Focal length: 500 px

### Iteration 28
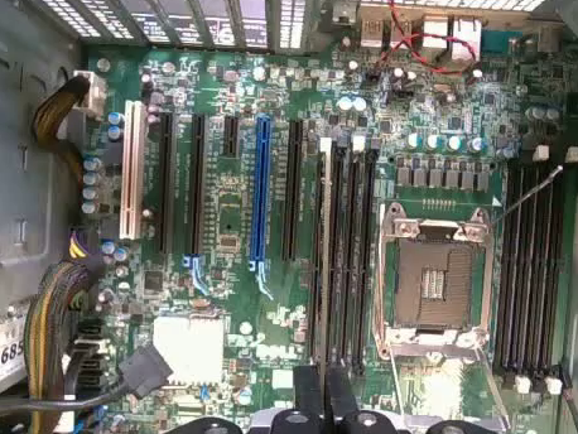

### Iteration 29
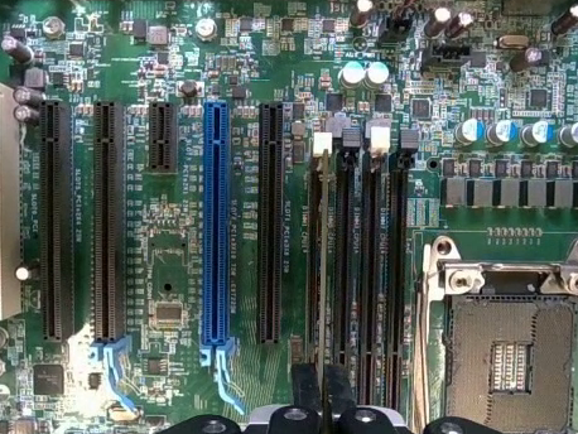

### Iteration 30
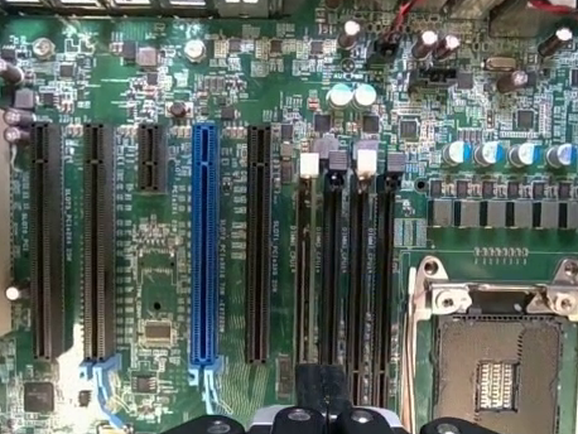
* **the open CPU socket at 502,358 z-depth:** 19.4 cm
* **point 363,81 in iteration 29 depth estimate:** 19.1 cm
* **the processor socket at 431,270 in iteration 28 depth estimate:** 32.2 cm
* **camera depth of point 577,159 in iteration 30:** 19.6 cm
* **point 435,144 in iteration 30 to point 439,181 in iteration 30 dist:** 1.4 cm
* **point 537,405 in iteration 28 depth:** 32.5 cm
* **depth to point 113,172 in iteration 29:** 18.1 cm
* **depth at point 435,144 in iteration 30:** 19.4 cm
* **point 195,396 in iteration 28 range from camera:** 31.6 cm
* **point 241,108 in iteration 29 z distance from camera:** 19.0 cm
